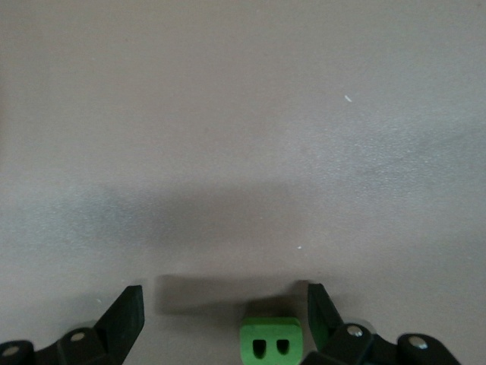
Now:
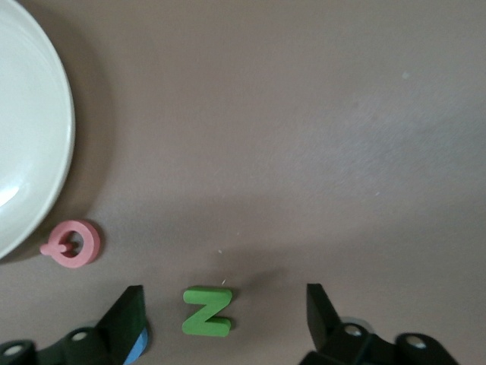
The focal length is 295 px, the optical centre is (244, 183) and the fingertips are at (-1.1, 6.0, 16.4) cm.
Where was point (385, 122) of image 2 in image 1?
[317, 157]
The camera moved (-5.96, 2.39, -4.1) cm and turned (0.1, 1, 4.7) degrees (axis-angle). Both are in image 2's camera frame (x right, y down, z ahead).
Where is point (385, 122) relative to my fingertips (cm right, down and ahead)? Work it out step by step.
Match in image 1: (317, 157)
Lens distortion: small
Corrected for the turn = (317, 157) rotated by (-0.1, -1, -4.7) degrees = (309, 152)
Disparity in x = 309 - 385 = -76 px
Pixels from centre = 309 - 244 = 65 px
Depth = (focal length · move right - pixels from centre · move ahead) / disparity = (295 · (-5.96) - 65 · (-4.1)) / (-76) = (-1758.2 - (-266.5)) / (-76) = -1491.7 / (-76) = 19.6 cm
Right of the camera = (x - centre x) · depth / focal length = (385 - 244) · 19.6 / 295 = 9.4 cm
Down from the camera = (y - centre y) · depth / focal length = (122 - 183) · 19.6 / 295 = -4.1 cm
From the fingertips = (right, down, depth) - fingertips = (9.4, -4.1, 19.6) - (-1.1, 6.0, 16.4) = (10.5, -10.1, 3.2) cm
If I closed now, would that point be between the fingertips? no
